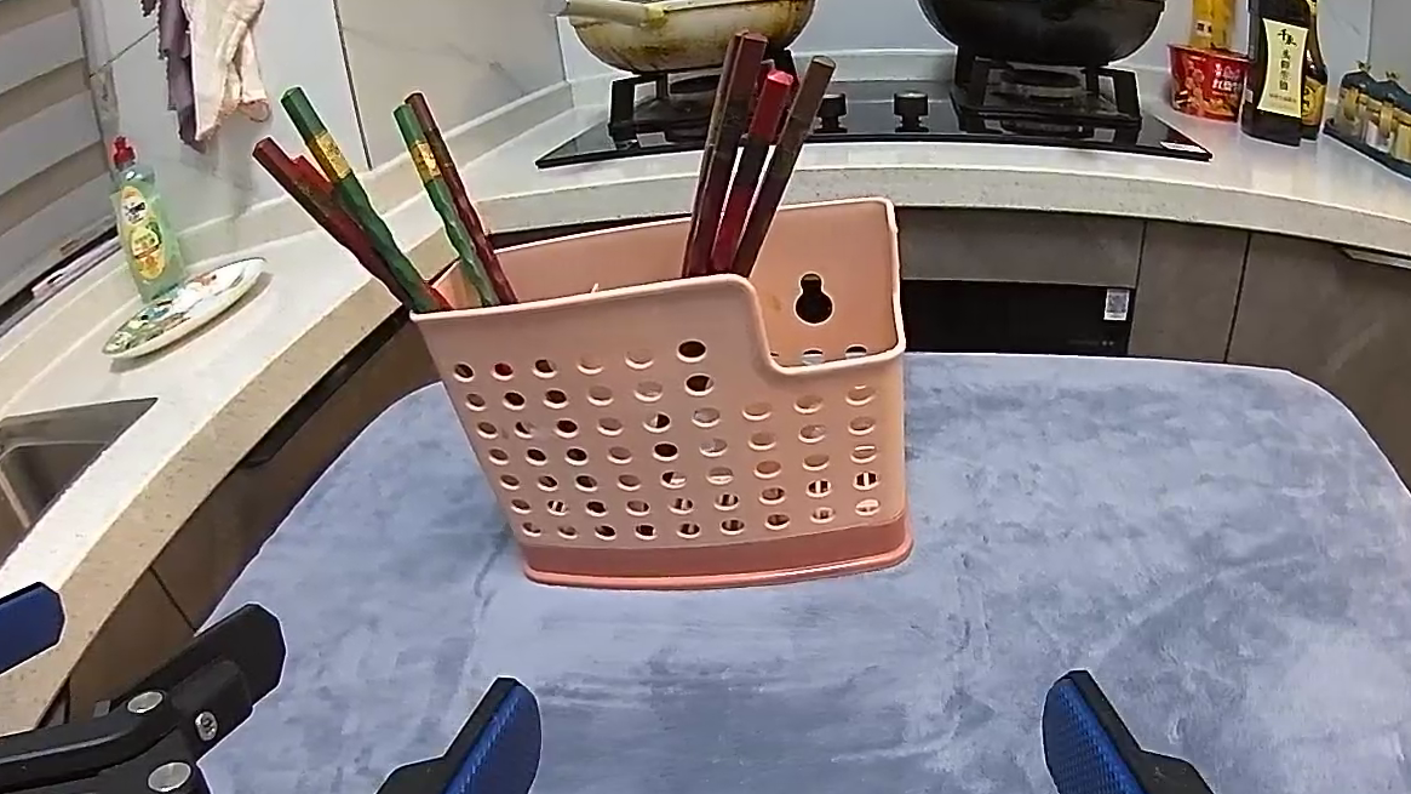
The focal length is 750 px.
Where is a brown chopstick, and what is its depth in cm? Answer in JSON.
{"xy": [818, 74], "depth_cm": 18.9}
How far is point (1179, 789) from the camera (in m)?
0.09
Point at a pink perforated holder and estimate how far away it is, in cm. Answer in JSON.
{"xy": [655, 429], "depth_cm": 28.0}
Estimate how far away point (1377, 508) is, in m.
0.32
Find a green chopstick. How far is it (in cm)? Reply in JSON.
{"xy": [346, 189], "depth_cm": 21.3}
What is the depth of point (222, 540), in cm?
40.7
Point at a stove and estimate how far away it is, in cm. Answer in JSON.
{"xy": [992, 101], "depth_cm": 82.2}
